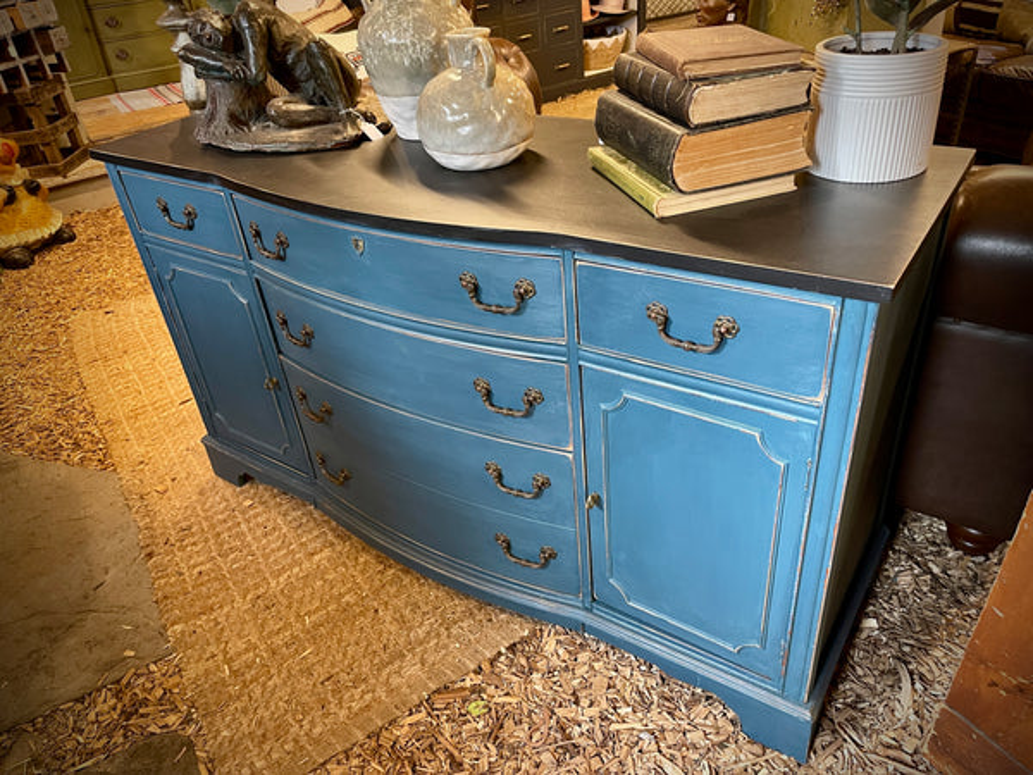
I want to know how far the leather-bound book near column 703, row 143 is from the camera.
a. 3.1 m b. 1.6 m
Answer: b.
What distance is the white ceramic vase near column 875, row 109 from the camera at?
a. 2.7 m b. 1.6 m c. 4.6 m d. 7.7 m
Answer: b.
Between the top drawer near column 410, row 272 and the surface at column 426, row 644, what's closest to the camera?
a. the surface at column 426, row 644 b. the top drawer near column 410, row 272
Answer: b.
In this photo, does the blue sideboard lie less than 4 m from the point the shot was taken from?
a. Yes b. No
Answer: a.
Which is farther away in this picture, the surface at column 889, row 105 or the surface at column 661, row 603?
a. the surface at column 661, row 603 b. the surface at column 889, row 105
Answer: a.
